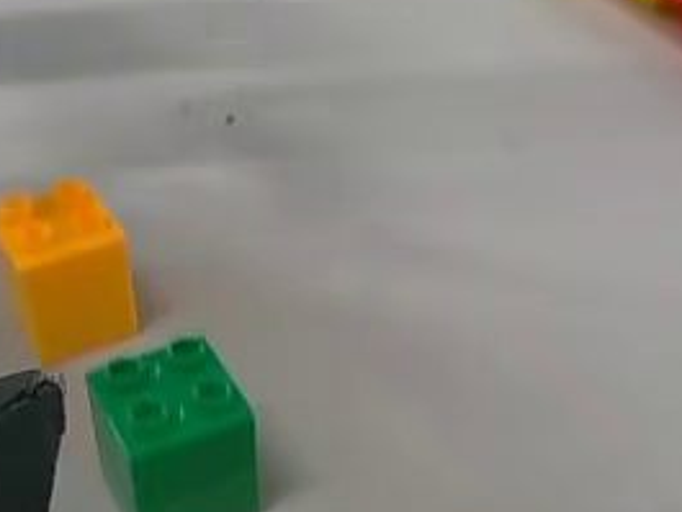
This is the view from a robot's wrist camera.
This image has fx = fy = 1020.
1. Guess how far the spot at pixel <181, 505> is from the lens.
~0.231 m
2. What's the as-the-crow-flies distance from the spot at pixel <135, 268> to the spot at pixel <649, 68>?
~0.256 m
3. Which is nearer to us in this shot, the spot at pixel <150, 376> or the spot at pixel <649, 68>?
the spot at pixel <150, 376>
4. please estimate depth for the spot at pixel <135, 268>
~0.318 m
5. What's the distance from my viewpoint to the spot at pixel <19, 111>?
~0.390 m
